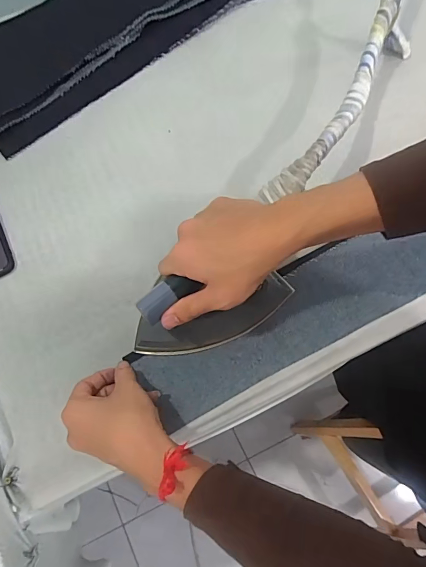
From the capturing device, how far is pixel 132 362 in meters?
0.467

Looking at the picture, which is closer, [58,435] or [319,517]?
[319,517]

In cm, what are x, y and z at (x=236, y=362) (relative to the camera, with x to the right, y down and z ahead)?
(2.8, 9.4, 46.3)

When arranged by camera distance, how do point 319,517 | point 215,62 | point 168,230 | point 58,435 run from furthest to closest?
1. point 215,62
2. point 168,230
3. point 58,435
4. point 319,517

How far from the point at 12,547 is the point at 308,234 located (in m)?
0.428

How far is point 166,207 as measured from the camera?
570 millimetres

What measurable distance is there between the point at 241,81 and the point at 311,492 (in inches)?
42.47

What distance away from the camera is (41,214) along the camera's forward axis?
553 mm

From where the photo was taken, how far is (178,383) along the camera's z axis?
1.493ft

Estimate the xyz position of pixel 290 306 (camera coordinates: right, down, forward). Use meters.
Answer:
(0.095, 0.029, 0.491)

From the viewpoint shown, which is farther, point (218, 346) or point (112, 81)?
point (112, 81)

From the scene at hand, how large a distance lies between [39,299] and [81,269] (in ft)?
0.217

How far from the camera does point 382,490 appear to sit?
1080 millimetres

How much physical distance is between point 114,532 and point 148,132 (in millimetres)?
1064

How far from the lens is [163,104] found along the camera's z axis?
61.0 cm

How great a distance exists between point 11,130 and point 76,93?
0.119m

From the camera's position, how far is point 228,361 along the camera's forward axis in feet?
1.522

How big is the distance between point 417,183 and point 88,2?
0.625 m

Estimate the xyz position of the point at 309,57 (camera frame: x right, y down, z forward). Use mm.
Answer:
(152, -358, 661)

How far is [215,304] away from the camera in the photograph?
14.92 inches

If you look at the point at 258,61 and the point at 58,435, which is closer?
the point at 58,435

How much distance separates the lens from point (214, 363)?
465mm

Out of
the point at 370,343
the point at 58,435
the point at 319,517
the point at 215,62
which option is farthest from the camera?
the point at 215,62
